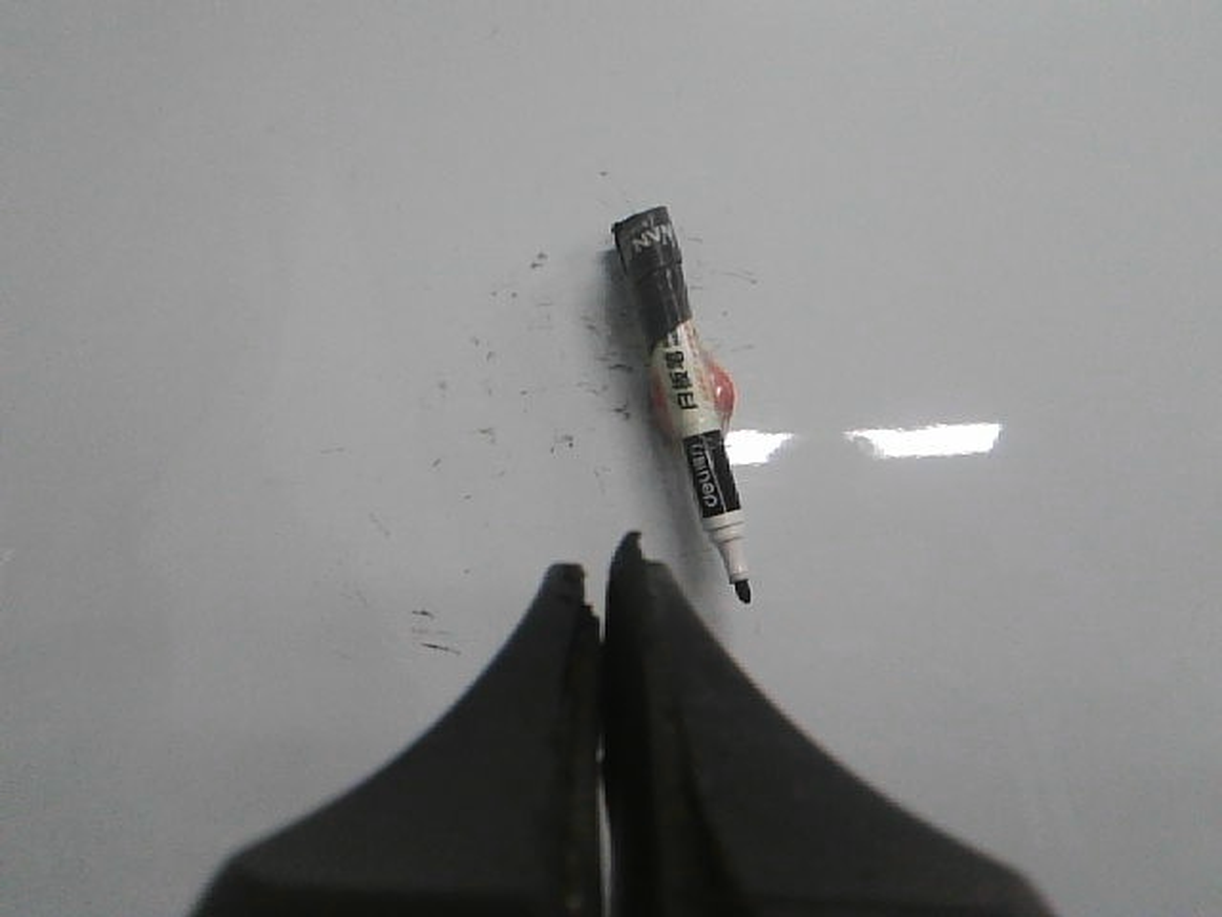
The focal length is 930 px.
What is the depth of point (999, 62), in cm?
35.5
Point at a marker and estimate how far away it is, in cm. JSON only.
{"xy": [686, 430], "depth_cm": 31.9}
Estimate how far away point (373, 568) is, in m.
0.34
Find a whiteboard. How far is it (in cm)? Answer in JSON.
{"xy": [231, 287], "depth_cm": 35.4}
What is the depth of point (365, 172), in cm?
35.6
